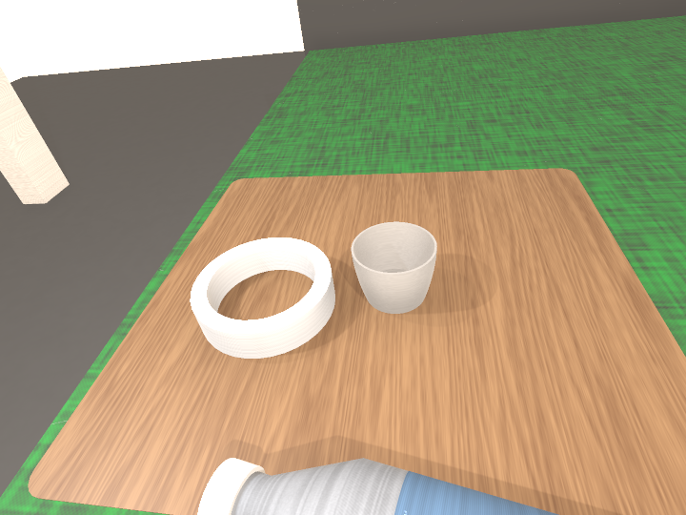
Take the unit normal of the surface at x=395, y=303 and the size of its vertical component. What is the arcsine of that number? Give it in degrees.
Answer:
Approximately 12 deg
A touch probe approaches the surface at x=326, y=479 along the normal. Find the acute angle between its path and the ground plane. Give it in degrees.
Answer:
Approximately 55 deg
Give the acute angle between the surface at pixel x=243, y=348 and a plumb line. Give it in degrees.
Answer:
Approximately 0 deg
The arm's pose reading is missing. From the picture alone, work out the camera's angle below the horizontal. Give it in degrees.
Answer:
Approximately 39 deg
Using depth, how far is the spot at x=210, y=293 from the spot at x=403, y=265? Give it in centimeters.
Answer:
Approximately 14.1 centimeters
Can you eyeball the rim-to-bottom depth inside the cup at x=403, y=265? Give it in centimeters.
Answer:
Approximately 3.8 centimeters
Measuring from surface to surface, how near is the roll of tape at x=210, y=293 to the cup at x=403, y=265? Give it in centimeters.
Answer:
Approximately 1.7 centimeters
